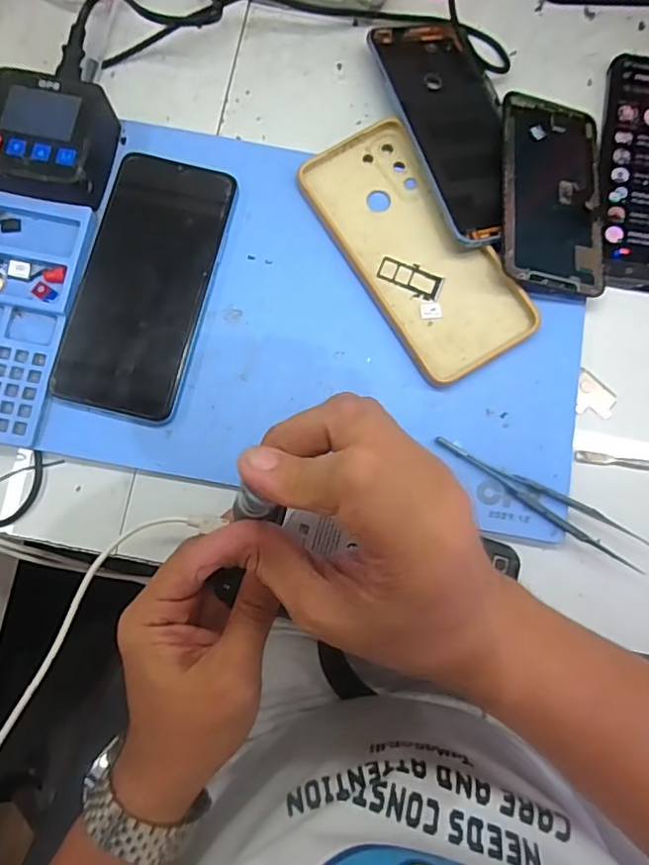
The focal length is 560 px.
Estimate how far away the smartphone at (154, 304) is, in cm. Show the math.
Opposite edges: (177, 162), (104, 411)
Physical span parallel to the image plane ≈ 16.0 cm
Apparent span = √((177 − 104)² + (411 − 162)²) = 259 px
Distance from the camera = focal length × physical span / apparent span = 560 × 16.0 / 259 = 34.6 cm
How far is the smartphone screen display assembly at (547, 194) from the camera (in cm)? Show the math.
Opposite edges: (548, 100), (548, 290)
Physical span parallel to the image plane ≈ 12.1 cm
Apparent span = 290 − 100 = 190 px
Distance from the camera = focal length × physical span / apparent span = 560 × 12.1 / 190 = 35.7 cm
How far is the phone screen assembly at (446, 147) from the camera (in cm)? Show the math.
Opposite edges: (398, 27), (496, 243)
Physical span parallel to the image plane ≈ 15.4 cm
Apparent span = √((496 − 398)² + (243 − 27)²) = 237 px
Distance from the camera = focal length × physical span / apparent span = 560 × 15.4 / 237 = 36.4 cm
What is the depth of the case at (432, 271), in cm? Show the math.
Opposite edges: (344, 139), (491, 360)
Physical span parallel to the image plane ≈ 16.7 cm
Apparent span = √((491 − 344)² + (360 − 139)²) = 265 px
Distance from the camera = focal length × physical span / apparent span = 560 × 16.7 / 265 = 35.3 cm
